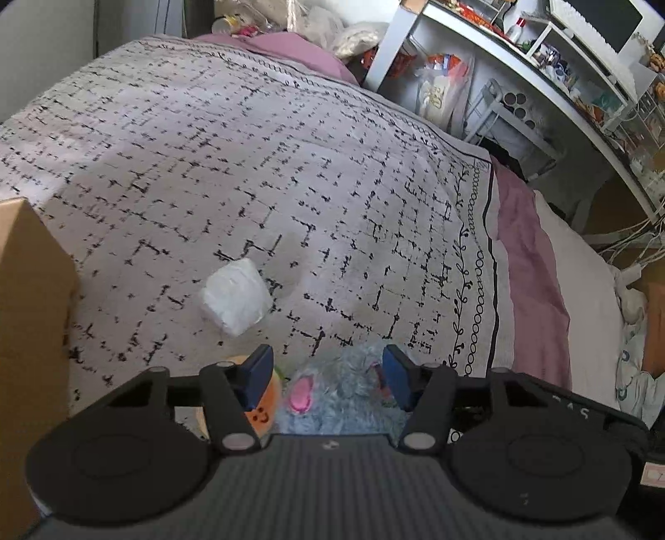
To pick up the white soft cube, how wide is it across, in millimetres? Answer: 41
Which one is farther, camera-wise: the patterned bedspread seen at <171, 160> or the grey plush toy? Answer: patterned bedspread
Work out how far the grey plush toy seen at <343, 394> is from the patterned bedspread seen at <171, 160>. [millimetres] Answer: 269
